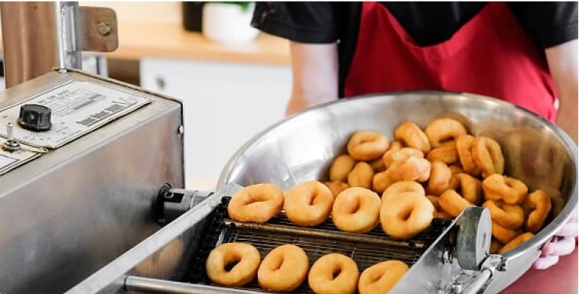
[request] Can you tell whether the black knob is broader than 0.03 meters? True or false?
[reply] true
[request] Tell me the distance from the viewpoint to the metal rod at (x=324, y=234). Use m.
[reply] 1.79
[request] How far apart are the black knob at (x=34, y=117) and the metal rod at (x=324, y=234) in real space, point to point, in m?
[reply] 0.39
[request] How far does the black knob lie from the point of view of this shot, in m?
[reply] 1.70
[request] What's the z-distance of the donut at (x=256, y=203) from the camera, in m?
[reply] 1.80
